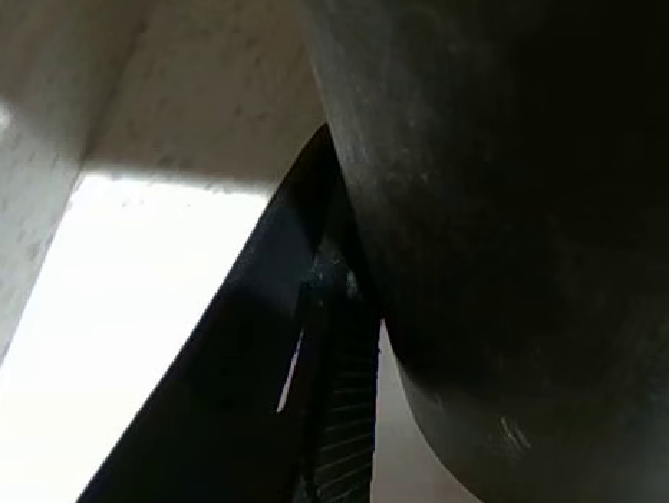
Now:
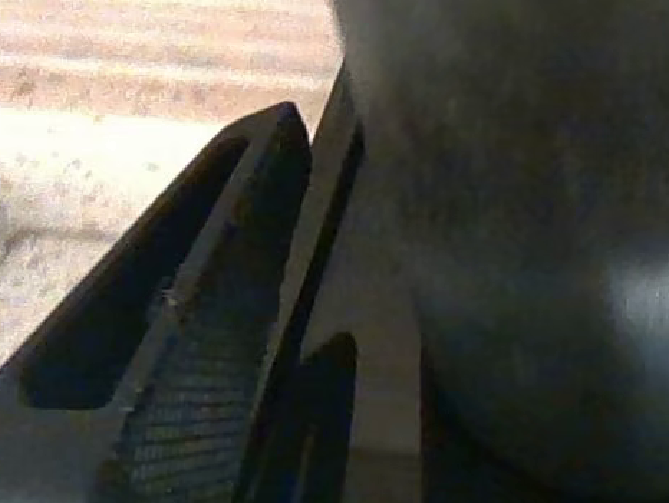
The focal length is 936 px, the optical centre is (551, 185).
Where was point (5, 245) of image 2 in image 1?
out of view
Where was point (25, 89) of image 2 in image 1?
out of view
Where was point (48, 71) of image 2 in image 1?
out of view
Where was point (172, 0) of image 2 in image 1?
out of view
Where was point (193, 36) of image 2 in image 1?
out of view
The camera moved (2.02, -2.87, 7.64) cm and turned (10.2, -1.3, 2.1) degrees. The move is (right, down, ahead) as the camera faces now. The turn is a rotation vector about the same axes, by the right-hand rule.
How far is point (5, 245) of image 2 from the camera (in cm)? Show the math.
Match in image 1: out of view, so can't triangulate
Depth by eye ~ 24.1 cm
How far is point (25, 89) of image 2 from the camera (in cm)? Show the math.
Match in image 1: out of view, so can't triangulate
Depth by eye ~ 21.7 cm
